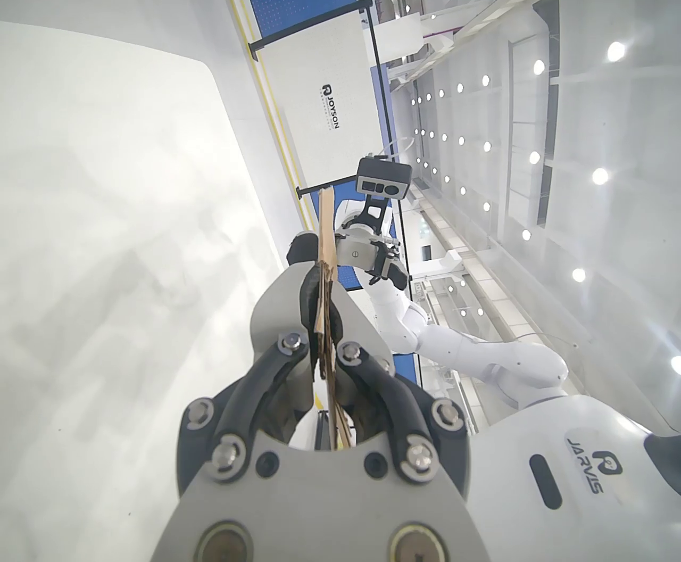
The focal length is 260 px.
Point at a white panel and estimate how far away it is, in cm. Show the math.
Location: (320, 107)
Edges: (283, 115), (372, 85)
Size in pixels = √((372 − 283)² + (115 − 85)²) = 94 px
Real size ≈ 95.5 cm
Depth = focal length × real size ÷ size in pixels = 260 × 95.5 ÷ 94 = 264.1 cm
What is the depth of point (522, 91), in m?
3.916
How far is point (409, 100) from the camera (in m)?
6.072
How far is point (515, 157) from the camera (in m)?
4.448
